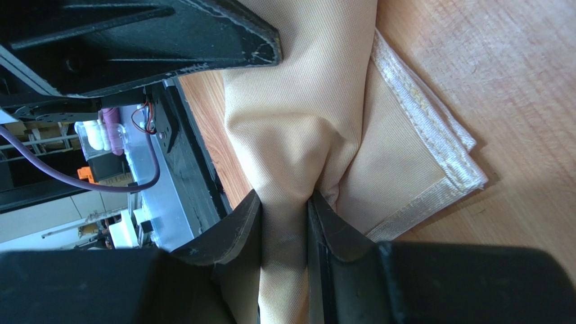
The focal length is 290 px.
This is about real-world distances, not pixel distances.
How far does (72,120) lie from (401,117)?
36.5 cm

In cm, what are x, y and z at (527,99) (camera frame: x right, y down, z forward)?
(6.5, -1.7, 7.7)

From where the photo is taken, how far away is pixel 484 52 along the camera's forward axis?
0.082 m

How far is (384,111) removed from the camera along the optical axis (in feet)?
0.372

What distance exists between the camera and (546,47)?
0.071 meters

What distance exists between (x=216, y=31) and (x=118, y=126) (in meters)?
0.782

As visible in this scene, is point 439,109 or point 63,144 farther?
point 63,144

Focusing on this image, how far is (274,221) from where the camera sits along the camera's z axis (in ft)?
0.400

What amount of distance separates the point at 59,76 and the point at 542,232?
0.163 m

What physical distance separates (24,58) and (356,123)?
11.6cm

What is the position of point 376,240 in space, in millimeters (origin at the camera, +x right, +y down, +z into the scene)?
(42, 36, 132)

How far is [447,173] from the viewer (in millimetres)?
99

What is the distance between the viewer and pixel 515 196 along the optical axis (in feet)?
0.277

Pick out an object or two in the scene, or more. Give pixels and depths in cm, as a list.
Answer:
- roll (284,209): 12.0 cm

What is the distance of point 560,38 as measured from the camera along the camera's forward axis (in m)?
0.069

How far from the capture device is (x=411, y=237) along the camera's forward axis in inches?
4.65

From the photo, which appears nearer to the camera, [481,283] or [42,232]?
[481,283]
